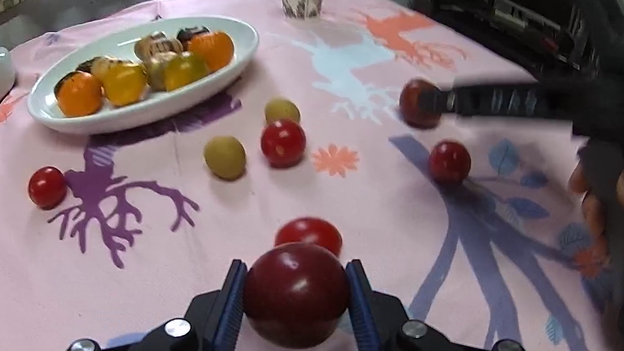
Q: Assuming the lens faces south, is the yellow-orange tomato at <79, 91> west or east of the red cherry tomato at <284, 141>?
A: east
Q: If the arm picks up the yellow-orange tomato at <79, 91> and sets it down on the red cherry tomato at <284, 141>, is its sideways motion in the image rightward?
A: yes
